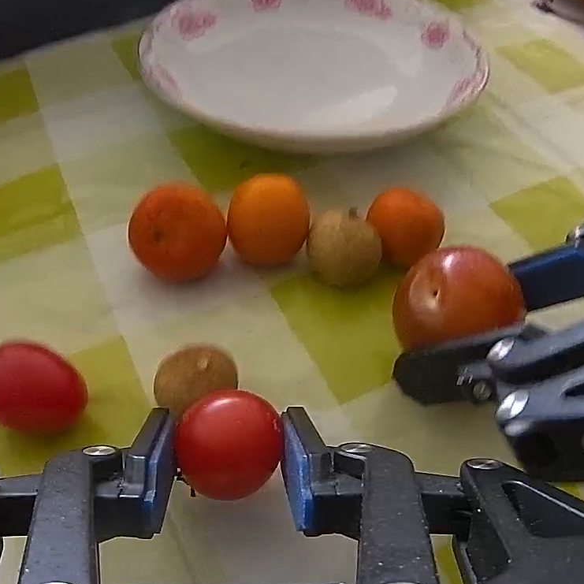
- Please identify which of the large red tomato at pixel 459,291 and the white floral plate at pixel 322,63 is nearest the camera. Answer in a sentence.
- Checking the large red tomato at pixel 459,291 against the white floral plate at pixel 322,63, the one with less depth is the large red tomato.
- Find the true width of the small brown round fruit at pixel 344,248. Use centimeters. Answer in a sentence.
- In reality, the small brown round fruit at pixel 344,248 is 2.7 centimeters wide.
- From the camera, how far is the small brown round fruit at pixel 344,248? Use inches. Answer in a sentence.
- Looking through the camera, the small brown round fruit at pixel 344,248 is about 8.1 inches away.
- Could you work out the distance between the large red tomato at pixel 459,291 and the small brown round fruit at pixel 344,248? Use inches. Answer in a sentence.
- In the real scene, the large red tomato at pixel 459,291 and the small brown round fruit at pixel 344,248 are separated by 2.1 inches, point to point.
